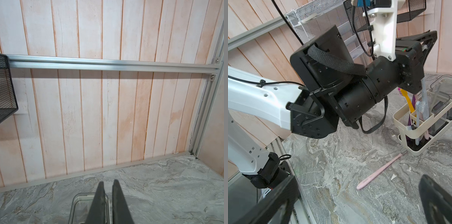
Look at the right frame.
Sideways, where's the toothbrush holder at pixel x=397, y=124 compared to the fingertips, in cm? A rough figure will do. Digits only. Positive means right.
+11
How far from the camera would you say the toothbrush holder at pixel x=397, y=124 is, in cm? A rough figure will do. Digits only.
36
